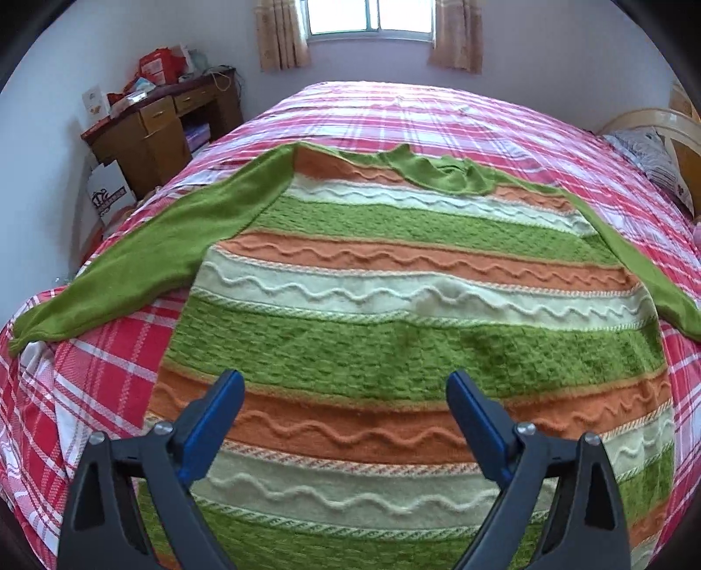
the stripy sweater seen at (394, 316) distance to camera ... 0.151 m
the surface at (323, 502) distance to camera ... 0.098 m
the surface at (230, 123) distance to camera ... 1.631 m
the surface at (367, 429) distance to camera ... 0.118 m
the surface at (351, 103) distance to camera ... 0.561 m
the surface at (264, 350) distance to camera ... 0.145 m
